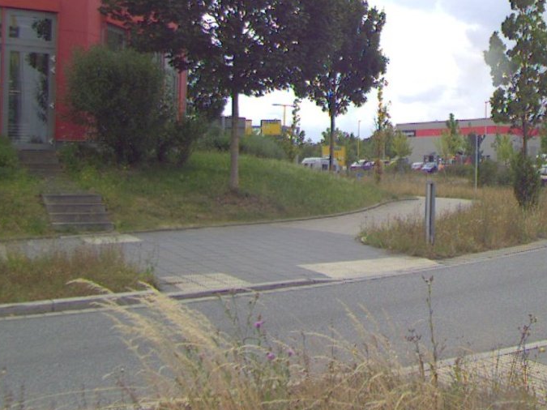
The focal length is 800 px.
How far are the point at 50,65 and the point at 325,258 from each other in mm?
14126

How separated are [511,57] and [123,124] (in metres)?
9.92

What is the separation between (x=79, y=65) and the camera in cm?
2075

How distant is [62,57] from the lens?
2322 cm

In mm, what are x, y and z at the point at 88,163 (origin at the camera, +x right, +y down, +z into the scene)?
(-4417, -997, 20213)

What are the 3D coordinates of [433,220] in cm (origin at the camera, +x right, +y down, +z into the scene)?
(307, 30, 1517)

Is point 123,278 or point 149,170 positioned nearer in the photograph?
point 123,278

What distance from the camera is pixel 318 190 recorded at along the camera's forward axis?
2144 centimetres

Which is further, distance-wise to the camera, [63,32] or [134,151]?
[63,32]

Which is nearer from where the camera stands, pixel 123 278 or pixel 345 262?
pixel 123 278

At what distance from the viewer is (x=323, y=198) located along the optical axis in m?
20.8

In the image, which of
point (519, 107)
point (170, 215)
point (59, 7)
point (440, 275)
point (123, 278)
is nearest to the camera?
point (123, 278)

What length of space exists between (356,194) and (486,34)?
5.84 m

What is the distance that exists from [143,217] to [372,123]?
1160 inches

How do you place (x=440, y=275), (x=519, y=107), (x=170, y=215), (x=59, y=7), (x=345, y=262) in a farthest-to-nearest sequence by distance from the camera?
(x=59, y=7) → (x=519, y=107) → (x=170, y=215) → (x=345, y=262) → (x=440, y=275)

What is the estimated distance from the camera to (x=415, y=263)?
11187 millimetres

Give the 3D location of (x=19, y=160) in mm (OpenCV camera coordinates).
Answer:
(-6155, -1101, 20706)

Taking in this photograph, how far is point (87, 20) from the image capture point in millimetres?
23616

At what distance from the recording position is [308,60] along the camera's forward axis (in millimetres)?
18543

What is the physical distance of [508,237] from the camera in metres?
14.2

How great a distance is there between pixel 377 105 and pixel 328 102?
12231 mm

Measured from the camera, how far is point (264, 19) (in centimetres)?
1817

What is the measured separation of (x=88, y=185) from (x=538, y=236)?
30.5ft
